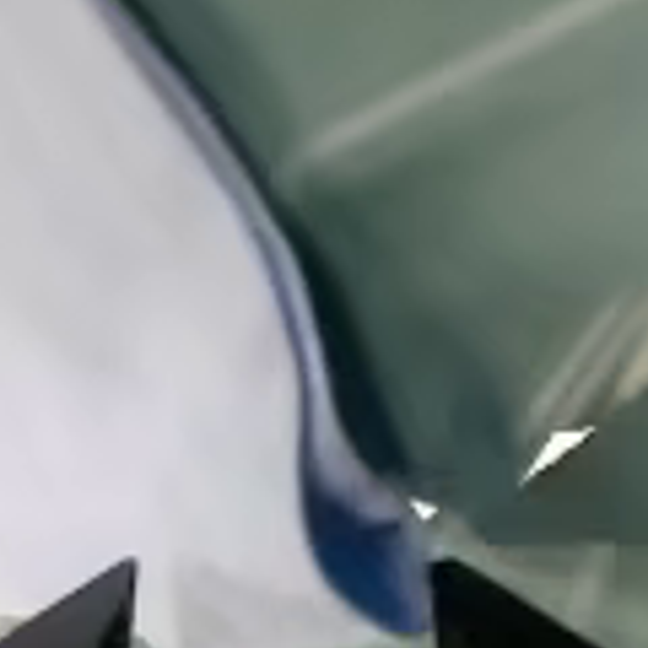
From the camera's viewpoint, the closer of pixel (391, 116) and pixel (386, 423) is pixel (391, 116).
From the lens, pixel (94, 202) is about 17.5 cm away.
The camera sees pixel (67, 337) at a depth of 20.2 cm.
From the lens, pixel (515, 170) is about 13.2 cm away.
